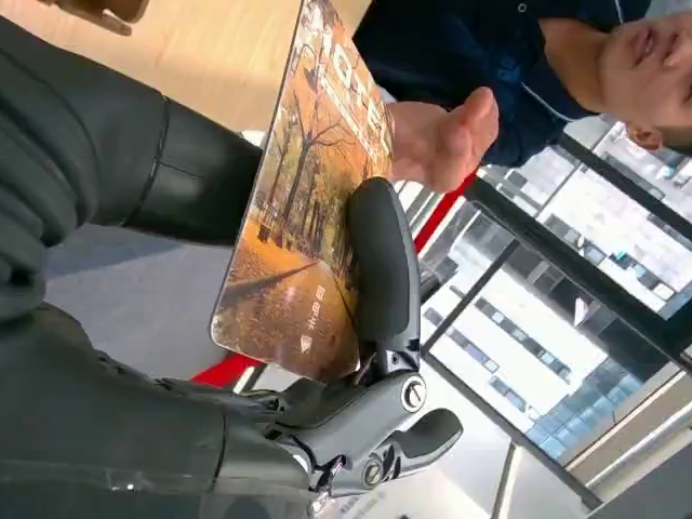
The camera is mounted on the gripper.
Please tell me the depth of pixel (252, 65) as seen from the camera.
about 0.54 m
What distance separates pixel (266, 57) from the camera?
about 0.55 m
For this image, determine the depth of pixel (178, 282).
about 2.27 m
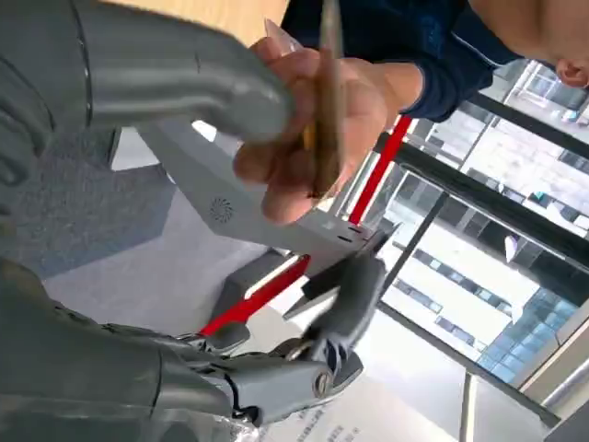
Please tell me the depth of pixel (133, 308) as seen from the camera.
about 2.18 m
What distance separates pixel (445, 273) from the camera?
about 3.74 m
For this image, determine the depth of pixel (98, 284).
about 1.79 m
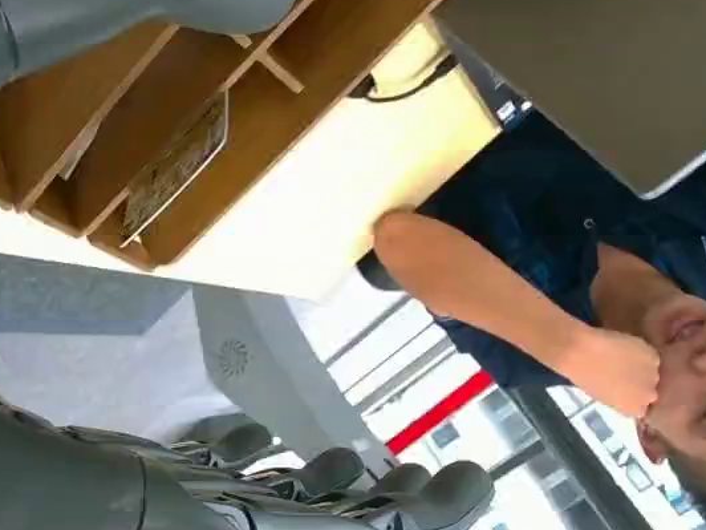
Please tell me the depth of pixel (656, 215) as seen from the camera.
about 0.72 m
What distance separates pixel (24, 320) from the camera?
about 1.61 m
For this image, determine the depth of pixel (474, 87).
about 0.51 m
